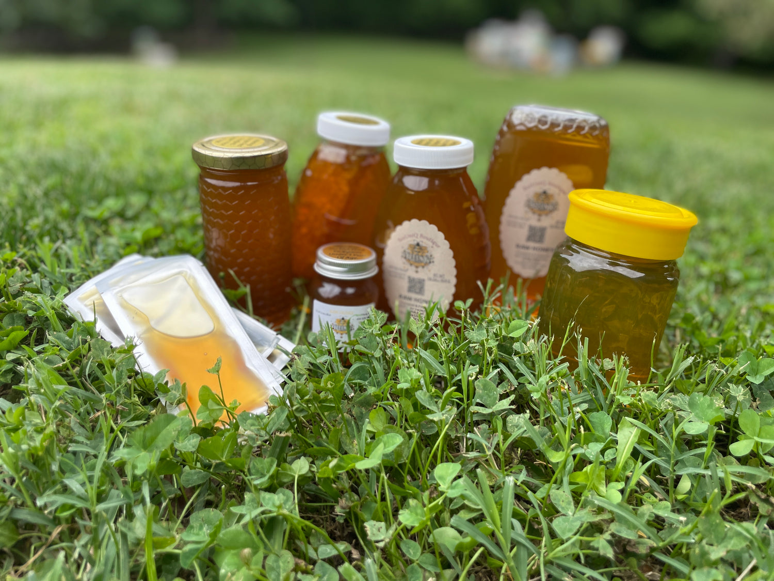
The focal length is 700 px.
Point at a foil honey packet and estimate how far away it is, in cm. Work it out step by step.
Pixel: (189, 331)
Endpoints: (116, 270), (266, 399)
Size in the image = √((266 - 116)² + (399 - 270)²) = 198 px
Real size ≈ 12.7 cm
Distance = focal length × real size / size in the image = 700 × 12.7 / 198 = 44.9 cm
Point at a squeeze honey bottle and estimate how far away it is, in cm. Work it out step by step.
Pixel: (539, 185)
Endpoints: (498, 281), (566, 109)
Size in the image = √((566 - 498)² + (281 - 109)²) = 185 px
Real size ≈ 14.5 cm
Distance = focal length × real size / size in the image = 700 × 14.5 / 185 = 54.9 cm
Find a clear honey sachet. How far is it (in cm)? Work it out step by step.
Pixel: (142, 268)
Endpoints: (80, 286), (293, 347)
Size in the image = √((293 - 80)² + (347 - 286)²) = 222 px
Real size ≈ 14.7 cm
Distance = focal length × real size / size in the image = 700 × 14.7 / 222 = 46.4 cm
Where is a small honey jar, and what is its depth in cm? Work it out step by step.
Pixel: (614, 275)
Endpoints: (594, 352), (636, 196)
Size in the image = √((636 - 594)² + (352 - 196)²) = 162 px
Real size ≈ 10.2 cm
Distance = focal length × real size / size in the image = 700 × 10.2 / 162 = 44.1 cm
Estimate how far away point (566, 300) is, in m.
0.46
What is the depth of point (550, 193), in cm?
54.3
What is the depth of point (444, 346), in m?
0.43
